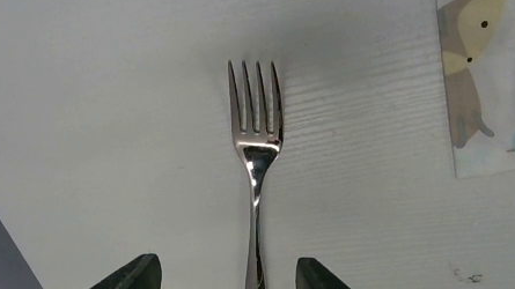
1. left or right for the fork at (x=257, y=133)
right
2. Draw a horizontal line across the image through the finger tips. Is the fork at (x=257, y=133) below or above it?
above
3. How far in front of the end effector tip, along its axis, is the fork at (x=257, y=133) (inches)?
3.8 inches
